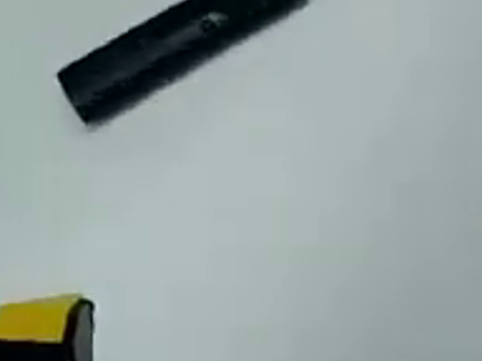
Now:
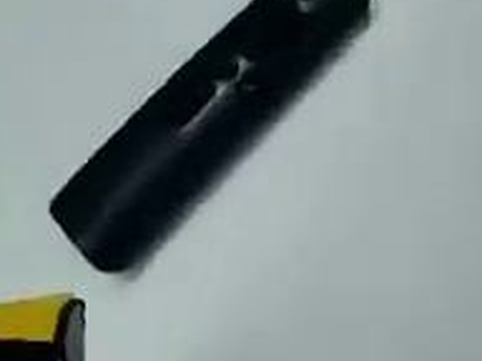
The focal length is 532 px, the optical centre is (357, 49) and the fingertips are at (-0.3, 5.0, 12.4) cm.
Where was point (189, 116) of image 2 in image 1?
[171, 33]
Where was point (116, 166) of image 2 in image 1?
[111, 58]
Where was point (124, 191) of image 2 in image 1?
[113, 71]
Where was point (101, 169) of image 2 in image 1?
[100, 58]
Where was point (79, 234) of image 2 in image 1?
[74, 94]
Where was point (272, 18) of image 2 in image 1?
out of view
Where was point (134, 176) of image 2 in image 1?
[122, 67]
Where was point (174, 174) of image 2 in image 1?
[149, 67]
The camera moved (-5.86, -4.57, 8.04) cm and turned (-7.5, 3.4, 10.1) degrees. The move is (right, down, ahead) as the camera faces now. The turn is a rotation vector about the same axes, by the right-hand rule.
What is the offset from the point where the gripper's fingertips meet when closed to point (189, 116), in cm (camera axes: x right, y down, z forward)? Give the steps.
Match in image 1: (171, 33)
Lens distortion: small
Corrected for the turn = (171, 33) rotated by (7.5, -3.4, -10.1) degrees = (127, -1)
Parallax in y = -1 − 116 = -117 px
Pixels from centre = -1 − 49 = -50 px
Depth = (focal length × move down − pixels from centre × move ahead) / parallax = (532 × (-4.57) − (-50) × 8.04) / (-117) = (-2431.24 − (-402)) / (-117) = -2029.24 / (-117) = 17.3 cm
Right of the camera ≈ -5.7 cm
Down from the camera ≈ 2.3 cm
From the fingertips = (right, down, depth) − fingertips = (-5.7, 2.3, 17.3) − (-0.3, 5.0, 12.4) = (-5.4, -2.7, 4.9) cm
If I closed now, would that point be between the fingertips? no
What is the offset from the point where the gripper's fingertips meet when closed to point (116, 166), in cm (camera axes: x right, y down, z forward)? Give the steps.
Match in image 1: (111, 58)
Lens distortion: large, but it mostly cancels out here
Corrected for the turn = (111, 58) rotated by (7.5, -3.4, -10.1) degrees = (71, 35)
Parallax in y = 35 − 166 = -131 px
Pixels from centre = 35 − 49 = -14 px
Depth = (focal length × move down − pixels from centre × move ahead) / parallax = (532 × (-4.57) − (-14) × 8.04) / (-131) = (-2431.24 − (-112.56)) / (-131) = -2318.68 / (-131) = 17.7 cm
Right of the camera ≈ -8.8 cm
Down from the camera ≈ 4.3 cm
From the fingertips = (right, down, depth) − fingertips = (-8.8, 4.3, 17.7) − (-0.3, 5.0, 12.4) = (-8.5, -0.7, 5.3) cm
If I closed now, would that point be between the fingertips? no
